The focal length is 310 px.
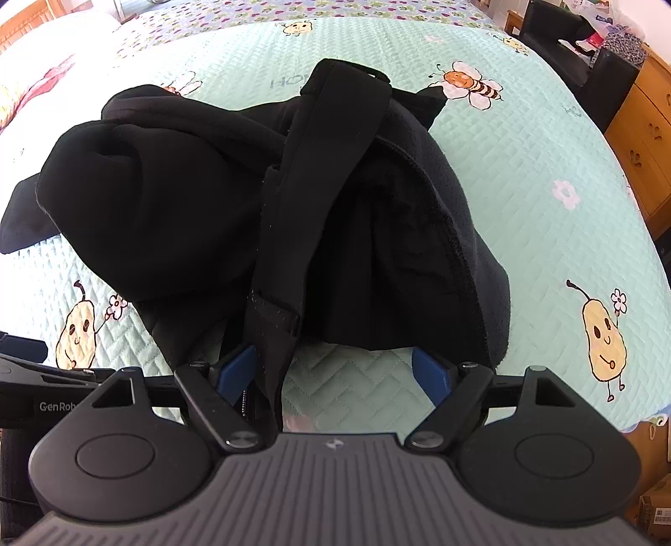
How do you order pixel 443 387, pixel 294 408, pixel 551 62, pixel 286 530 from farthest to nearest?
pixel 551 62 > pixel 294 408 > pixel 443 387 > pixel 286 530

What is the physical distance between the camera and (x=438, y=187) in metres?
0.171

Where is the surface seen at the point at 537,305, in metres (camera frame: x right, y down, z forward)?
(0.190, 0.029, 0.253)

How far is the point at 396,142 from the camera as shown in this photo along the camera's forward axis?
0.160 meters

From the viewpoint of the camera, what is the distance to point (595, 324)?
0.782ft

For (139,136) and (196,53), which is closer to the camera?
(139,136)

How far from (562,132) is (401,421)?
506 mm

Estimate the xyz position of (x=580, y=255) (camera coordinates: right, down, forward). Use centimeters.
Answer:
(27.7, -2.2, 27.8)

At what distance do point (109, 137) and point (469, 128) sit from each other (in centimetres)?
41.5

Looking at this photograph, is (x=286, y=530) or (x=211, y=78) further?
(x=211, y=78)

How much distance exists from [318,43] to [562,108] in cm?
49.9

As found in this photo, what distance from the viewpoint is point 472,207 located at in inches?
12.07

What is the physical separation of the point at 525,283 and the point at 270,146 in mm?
255

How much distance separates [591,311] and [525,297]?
0.293ft

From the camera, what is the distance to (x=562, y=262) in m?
0.276

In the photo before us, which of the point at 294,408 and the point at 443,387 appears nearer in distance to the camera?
the point at 443,387

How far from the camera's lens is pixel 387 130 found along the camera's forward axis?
0.522 feet

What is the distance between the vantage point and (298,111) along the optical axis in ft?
0.501

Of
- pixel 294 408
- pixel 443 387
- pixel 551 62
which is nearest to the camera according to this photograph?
pixel 443 387

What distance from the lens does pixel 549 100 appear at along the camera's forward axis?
0.428 meters

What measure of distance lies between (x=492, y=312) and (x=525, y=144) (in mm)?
321

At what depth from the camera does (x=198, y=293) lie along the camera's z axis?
199mm

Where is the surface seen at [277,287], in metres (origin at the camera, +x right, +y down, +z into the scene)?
(-0.029, 0.006, 0.145)
